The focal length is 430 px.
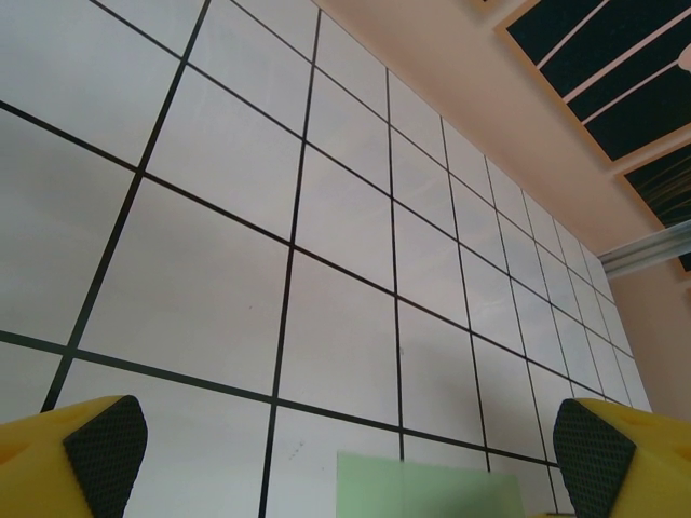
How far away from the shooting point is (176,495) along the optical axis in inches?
6.97

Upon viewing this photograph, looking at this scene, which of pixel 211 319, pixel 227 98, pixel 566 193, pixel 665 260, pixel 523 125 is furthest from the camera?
pixel 665 260

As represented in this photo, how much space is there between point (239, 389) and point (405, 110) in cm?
37.5

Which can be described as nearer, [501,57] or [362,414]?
[362,414]

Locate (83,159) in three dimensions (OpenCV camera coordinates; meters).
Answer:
(-0.127, -0.050, 0.207)

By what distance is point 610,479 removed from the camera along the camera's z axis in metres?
0.075

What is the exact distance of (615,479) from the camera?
74mm

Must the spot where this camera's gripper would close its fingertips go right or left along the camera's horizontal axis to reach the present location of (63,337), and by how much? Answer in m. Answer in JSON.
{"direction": "left", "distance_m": 0.115}

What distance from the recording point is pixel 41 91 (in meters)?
0.206

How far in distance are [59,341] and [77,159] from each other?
9.0 centimetres

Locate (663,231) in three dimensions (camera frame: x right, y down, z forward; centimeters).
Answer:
(60.5, -5.7, 79.9)

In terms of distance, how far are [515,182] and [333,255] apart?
470 millimetres

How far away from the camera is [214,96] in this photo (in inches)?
11.23

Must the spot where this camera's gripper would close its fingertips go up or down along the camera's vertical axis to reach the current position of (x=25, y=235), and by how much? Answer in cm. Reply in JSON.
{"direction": "up", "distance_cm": 4.5}

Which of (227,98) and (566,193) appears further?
(566,193)

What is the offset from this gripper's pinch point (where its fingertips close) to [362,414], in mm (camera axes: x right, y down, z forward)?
(10, 60, 169)

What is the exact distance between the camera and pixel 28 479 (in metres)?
0.062

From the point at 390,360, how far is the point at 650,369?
0.698 metres

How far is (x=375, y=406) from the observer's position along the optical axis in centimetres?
27.3

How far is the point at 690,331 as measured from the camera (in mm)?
740

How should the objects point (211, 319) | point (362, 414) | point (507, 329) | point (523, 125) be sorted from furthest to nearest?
point (523, 125), point (507, 329), point (362, 414), point (211, 319)

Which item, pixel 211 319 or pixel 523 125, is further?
pixel 523 125

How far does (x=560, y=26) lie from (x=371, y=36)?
0.710 feet

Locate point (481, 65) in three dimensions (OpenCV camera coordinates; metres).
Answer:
(0.170, -0.243, 0.525)

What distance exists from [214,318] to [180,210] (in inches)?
2.46

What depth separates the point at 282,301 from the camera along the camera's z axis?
256 mm

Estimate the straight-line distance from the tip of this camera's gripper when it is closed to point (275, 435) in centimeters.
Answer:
14.1
